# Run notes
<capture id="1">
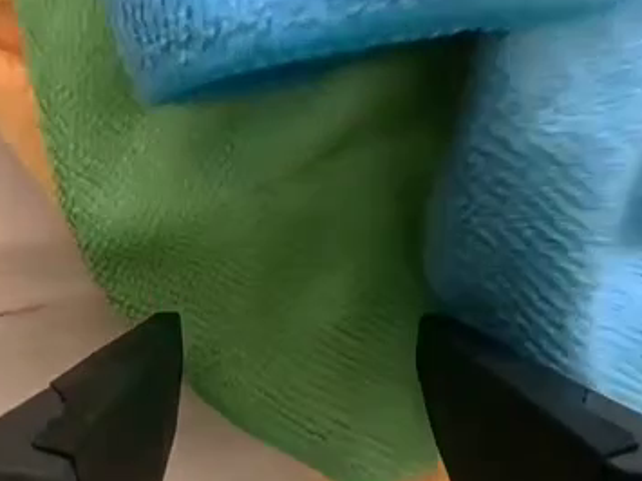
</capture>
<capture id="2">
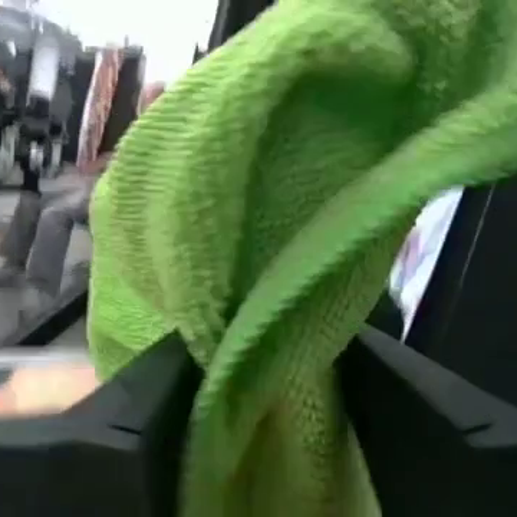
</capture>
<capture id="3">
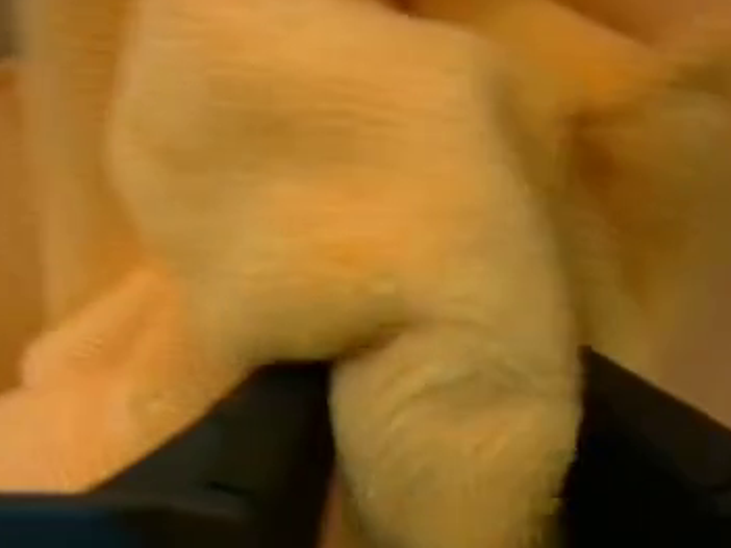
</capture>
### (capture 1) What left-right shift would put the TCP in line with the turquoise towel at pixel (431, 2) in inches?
right 0.5 in

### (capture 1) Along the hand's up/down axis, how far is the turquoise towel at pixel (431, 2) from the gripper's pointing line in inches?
up 2.3 in

